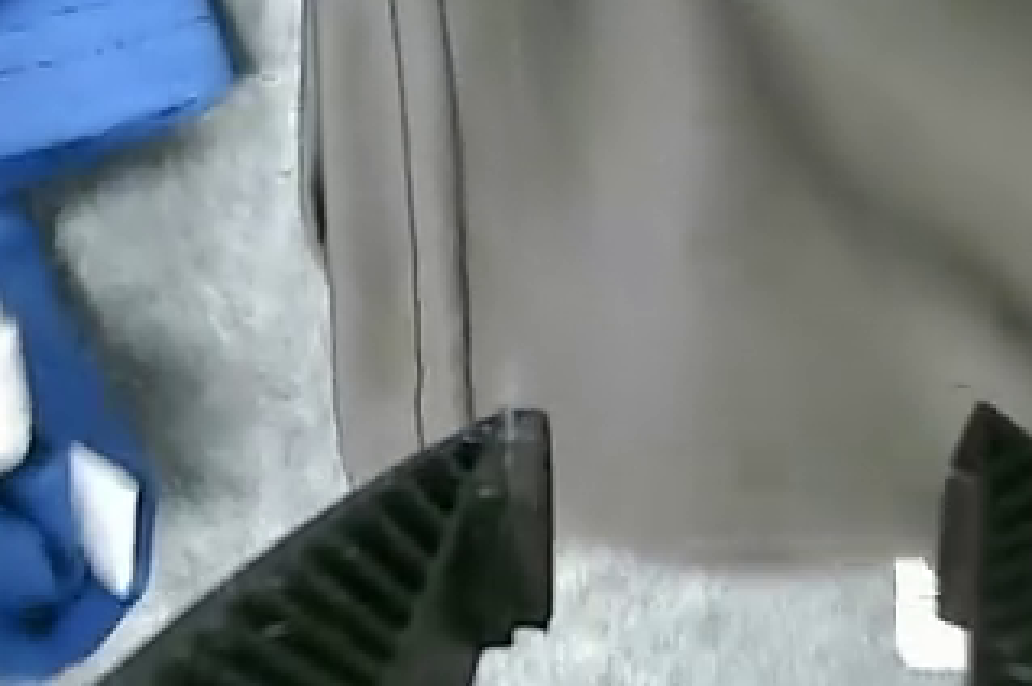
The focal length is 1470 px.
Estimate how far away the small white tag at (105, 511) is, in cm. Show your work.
True size ~ 1.7 cm
Edges: (105, 461), (105, 584)
Size in the image = 584 - 461 = 123 px
Distance = focal length * true size / size in the image = 1470 * 1.7 / 123 = 20.3 cm
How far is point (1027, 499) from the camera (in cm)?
11.3
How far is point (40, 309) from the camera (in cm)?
19.9
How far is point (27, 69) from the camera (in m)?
0.190
